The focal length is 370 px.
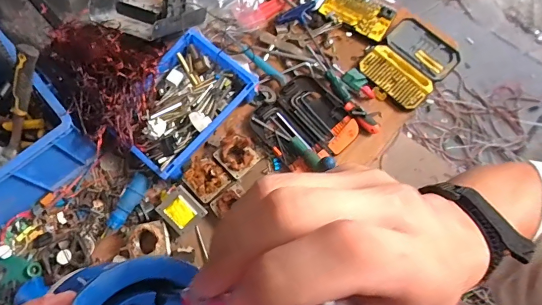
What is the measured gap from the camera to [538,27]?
2.286 m

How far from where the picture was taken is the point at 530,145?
1.800 m

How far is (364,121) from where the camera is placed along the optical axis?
92.1cm

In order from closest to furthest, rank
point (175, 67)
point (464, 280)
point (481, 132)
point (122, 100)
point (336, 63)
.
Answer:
1. point (464, 280)
2. point (122, 100)
3. point (175, 67)
4. point (336, 63)
5. point (481, 132)

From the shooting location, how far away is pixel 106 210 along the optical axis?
0.857 metres

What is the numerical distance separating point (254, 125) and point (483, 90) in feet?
5.572

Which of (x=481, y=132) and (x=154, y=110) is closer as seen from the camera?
(x=154, y=110)

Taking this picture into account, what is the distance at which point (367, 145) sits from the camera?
938mm

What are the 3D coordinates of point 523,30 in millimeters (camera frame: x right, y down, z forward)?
(1545, -748, 2303)

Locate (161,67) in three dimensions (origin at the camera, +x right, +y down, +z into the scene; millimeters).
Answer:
(-258, -202, 871)

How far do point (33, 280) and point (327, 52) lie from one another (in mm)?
872

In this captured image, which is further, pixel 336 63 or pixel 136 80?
pixel 336 63

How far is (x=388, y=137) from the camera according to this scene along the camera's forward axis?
3.055ft

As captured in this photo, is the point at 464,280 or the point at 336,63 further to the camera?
the point at 336,63

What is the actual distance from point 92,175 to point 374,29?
0.822 meters

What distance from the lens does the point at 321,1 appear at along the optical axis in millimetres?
1045

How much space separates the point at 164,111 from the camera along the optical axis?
85.1 centimetres

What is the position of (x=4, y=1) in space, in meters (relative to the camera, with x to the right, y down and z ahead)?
(-0.835, -0.475, 1.146)

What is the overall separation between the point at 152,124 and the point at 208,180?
0.174 metres

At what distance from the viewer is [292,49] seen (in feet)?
3.281

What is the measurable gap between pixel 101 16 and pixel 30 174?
0.398 meters

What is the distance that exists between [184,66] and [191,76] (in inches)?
1.11

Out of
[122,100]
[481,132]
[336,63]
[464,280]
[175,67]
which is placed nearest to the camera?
[464,280]
